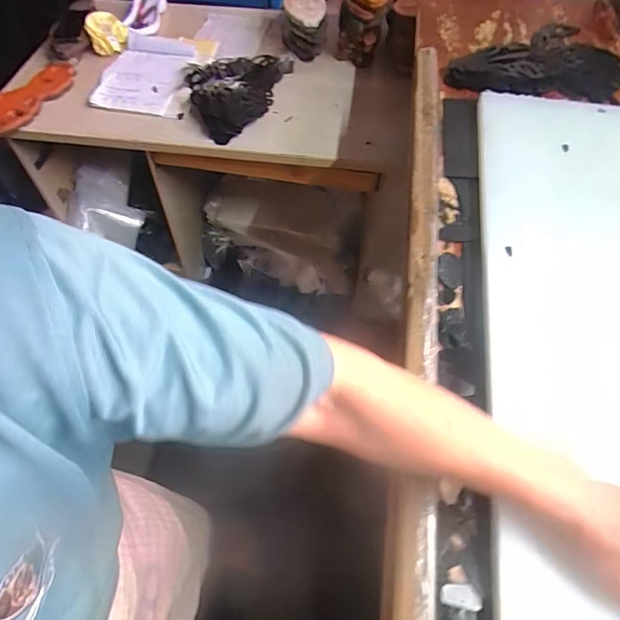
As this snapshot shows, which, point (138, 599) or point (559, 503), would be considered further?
point (138, 599)

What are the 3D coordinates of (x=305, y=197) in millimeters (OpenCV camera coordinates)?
(-22, -446, 1696)

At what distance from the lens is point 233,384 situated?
9.87 inches

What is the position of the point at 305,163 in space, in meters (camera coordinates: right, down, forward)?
(-0.013, -0.339, 0.989)

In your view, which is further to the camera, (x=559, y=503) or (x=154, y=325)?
(x=559, y=503)

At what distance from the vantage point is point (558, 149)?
663mm

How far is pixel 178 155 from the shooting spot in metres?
1.008

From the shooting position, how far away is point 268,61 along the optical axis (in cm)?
114.4

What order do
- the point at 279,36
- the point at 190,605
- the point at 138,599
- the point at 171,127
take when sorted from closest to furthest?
the point at 138,599, the point at 190,605, the point at 171,127, the point at 279,36

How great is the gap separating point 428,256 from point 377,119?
0.706 m

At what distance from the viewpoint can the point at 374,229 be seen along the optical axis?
125.3cm

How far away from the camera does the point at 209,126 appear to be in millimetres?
1005

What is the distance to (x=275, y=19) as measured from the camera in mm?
1356

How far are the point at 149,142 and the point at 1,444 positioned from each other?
946 mm

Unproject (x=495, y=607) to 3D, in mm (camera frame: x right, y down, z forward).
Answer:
(152, 246, 380)

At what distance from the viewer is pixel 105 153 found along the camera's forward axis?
1.033m

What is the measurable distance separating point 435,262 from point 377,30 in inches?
32.99

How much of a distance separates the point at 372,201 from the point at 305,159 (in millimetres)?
255

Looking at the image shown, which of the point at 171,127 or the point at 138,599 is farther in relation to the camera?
the point at 171,127

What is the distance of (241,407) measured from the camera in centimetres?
25.7

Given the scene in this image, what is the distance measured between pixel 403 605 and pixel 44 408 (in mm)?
340

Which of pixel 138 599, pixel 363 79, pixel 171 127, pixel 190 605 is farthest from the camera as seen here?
pixel 363 79

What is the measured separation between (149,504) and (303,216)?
1365 mm
